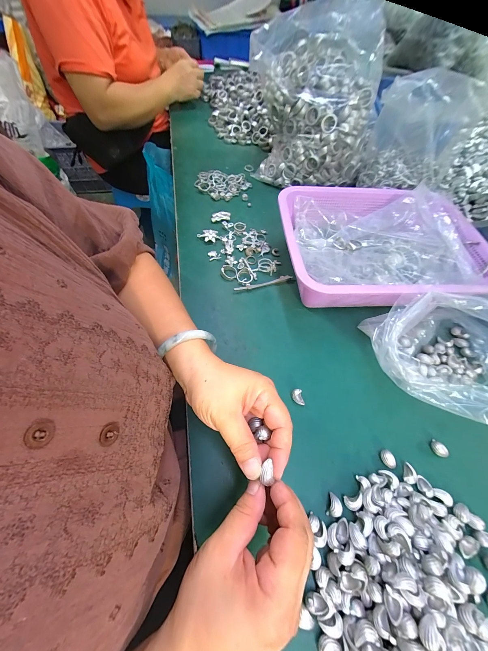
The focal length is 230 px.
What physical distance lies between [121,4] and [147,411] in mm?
912

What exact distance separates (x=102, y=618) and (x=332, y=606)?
18.5cm

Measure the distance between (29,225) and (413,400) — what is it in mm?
430

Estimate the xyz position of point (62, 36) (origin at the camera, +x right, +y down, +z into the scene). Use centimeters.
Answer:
(-37.1, -59.0, 46.8)

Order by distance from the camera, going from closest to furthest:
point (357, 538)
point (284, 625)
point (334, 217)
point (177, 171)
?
point (284, 625) → point (357, 538) → point (334, 217) → point (177, 171)

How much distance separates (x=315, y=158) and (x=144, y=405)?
519mm

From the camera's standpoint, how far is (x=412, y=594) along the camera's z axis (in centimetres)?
18.4

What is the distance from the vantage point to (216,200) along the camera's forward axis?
1.570 feet

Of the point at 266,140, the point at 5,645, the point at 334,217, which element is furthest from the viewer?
the point at 266,140

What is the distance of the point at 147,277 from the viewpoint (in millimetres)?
272

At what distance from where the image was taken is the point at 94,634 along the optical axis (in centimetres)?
11.6

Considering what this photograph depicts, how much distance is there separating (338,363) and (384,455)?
0.376ft

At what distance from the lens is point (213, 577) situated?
144 millimetres

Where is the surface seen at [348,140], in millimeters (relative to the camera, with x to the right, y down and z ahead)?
(192, -340, 429)

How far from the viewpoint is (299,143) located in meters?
0.449

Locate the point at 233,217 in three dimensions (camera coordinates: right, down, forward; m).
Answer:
(-0.021, -0.214, 0.455)

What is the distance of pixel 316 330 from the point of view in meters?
0.343

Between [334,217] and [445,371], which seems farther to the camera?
[334,217]

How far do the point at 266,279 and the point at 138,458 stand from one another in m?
0.304

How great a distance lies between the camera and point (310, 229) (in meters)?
0.406

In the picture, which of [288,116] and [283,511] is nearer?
[283,511]

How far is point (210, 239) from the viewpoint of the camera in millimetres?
414
